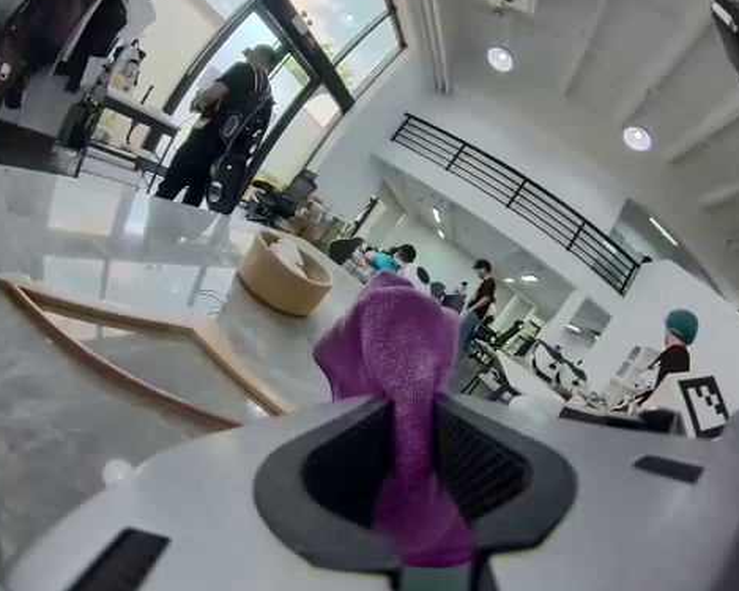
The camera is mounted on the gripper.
Quick one: depth of the cloth at x=389, y=342?
Answer: 0.10 meters
Distance, the cloth at x=389, y=342 to the spot at x=476, y=248?
Answer: 6.89 meters
Which of the spot at x=489, y=223 or the spot at x=443, y=263 is the shorter distance from the camera?
Answer: the spot at x=489, y=223
whether the spot at x=476, y=248 is farther from the viewer than the spot at x=377, y=81
Answer: yes
Work out how far the spot at x=293, y=155 is from the camera's viewpoint.
Answer: 3.84 meters
